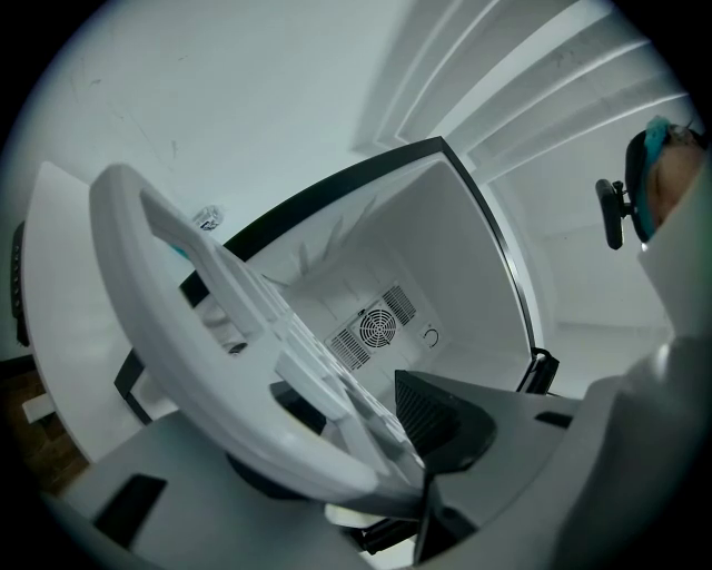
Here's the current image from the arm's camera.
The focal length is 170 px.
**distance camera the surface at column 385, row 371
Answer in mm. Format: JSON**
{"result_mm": 352}

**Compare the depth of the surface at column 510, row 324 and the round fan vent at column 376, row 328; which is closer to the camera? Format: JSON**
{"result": "surface at column 510, row 324"}

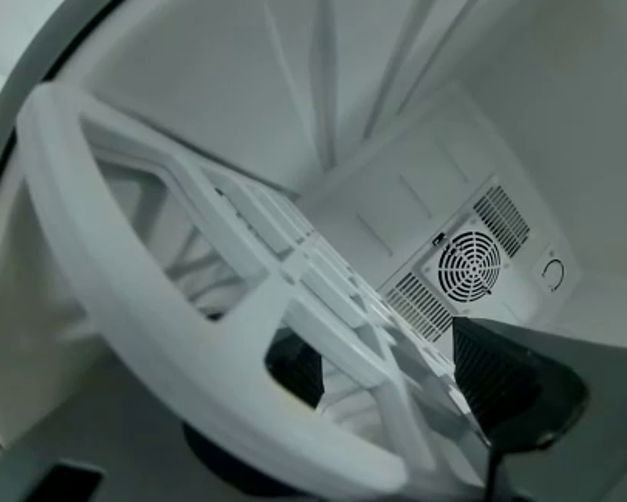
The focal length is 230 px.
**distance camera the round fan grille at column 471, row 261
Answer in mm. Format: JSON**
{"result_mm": 213}

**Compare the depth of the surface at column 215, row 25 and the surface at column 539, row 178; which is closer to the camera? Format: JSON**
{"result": "surface at column 215, row 25"}

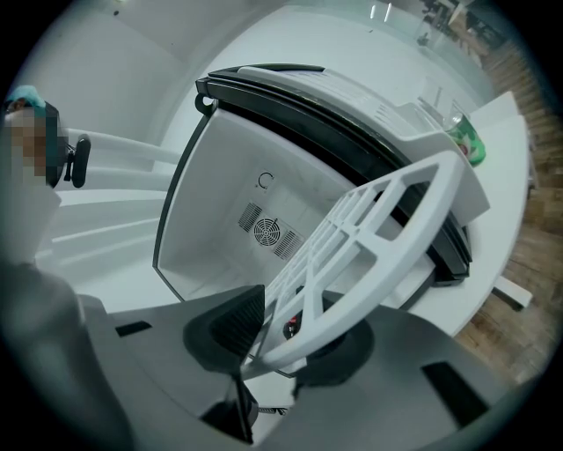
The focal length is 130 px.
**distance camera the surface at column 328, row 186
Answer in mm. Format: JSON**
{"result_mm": 190}

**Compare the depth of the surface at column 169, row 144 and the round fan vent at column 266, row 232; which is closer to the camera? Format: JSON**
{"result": "round fan vent at column 266, row 232"}

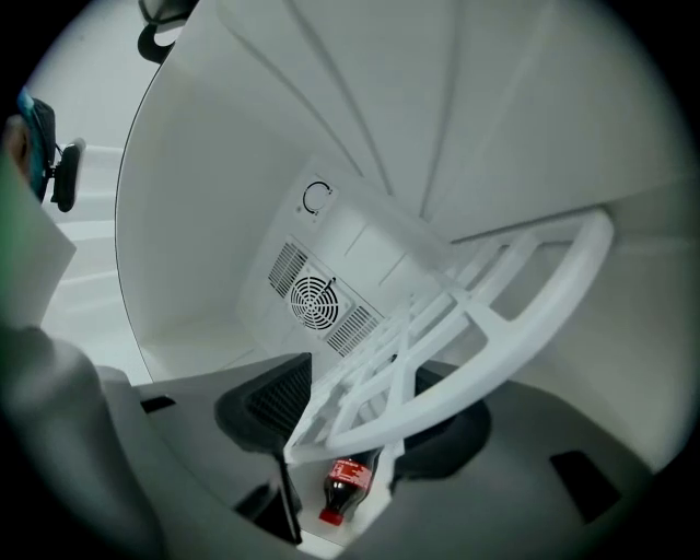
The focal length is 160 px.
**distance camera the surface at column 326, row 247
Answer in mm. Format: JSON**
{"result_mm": 220}

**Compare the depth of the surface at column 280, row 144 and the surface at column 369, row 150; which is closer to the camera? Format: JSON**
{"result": "surface at column 369, row 150"}

